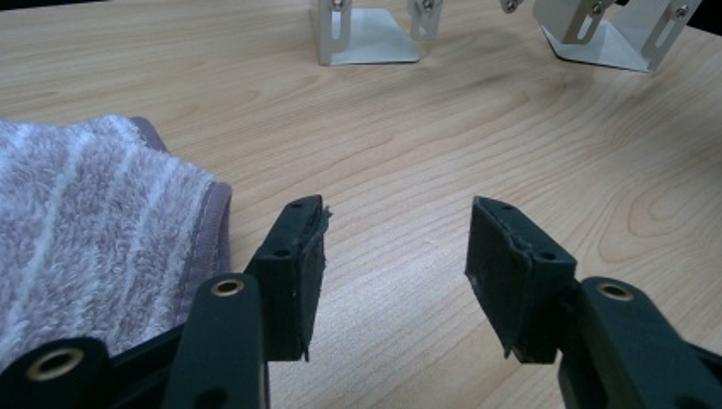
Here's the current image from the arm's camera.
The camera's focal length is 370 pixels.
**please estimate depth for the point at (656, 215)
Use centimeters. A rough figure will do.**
Estimated at 20 cm.

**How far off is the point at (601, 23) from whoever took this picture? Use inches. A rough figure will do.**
17 in.

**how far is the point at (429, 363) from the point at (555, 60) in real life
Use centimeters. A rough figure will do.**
Just about 33 cm.

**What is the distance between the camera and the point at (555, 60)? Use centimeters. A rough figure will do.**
It's roughly 34 cm from the lens.

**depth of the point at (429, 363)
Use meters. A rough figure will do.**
The camera is 0.13 m from the point at (429, 363).

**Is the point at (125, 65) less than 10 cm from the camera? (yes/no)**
No

